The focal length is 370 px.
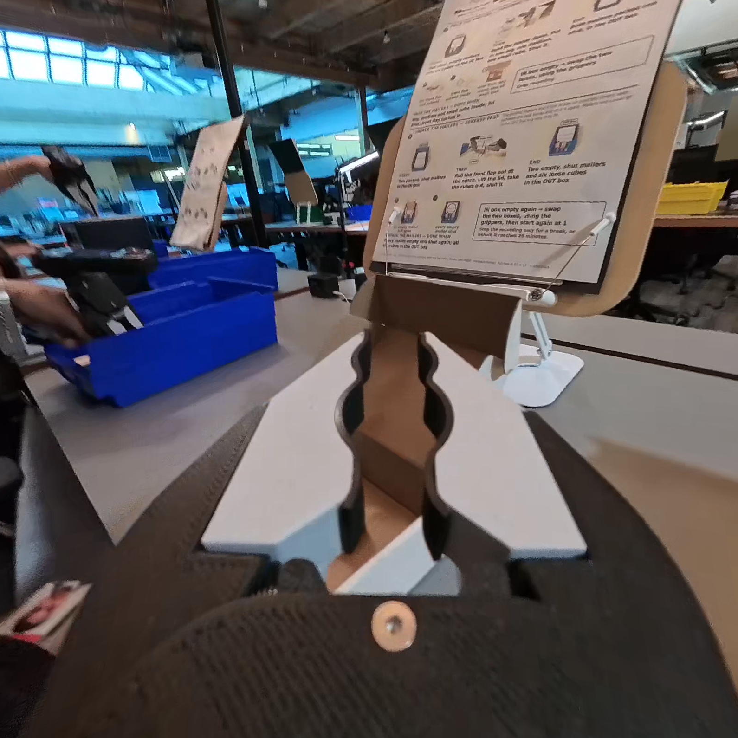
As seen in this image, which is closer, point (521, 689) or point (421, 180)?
point (521, 689)

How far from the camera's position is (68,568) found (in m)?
0.732

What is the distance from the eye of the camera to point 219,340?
0.610 metres

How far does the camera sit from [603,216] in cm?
32.8

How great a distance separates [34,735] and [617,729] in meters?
0.067

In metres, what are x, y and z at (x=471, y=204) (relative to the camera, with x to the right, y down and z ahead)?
(0.119, -0.188, 0.414)

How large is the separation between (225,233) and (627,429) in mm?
5249

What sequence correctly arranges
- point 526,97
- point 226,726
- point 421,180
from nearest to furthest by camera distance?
point 226,726, point 526,97, point 421,180

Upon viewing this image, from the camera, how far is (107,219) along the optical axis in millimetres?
1063

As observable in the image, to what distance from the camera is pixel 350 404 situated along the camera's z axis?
101mm

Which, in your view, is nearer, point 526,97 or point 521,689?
point 521,689

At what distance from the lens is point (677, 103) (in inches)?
11.70

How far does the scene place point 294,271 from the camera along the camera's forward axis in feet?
4.224

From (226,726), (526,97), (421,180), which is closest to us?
(226,726)

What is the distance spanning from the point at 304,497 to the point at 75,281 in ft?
1.857

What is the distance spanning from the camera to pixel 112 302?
53.6cm

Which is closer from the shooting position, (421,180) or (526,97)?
(526,97)

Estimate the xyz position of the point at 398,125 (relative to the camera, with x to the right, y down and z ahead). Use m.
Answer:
(0.043, -0.333, 0.503)

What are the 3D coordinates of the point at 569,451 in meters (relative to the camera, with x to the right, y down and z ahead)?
(0.044, 0.018, 0.079)

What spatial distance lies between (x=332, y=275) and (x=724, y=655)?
90.4cm

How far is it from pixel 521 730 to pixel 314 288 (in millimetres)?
971

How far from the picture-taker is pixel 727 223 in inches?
47.83

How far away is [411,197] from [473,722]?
0.508 metres
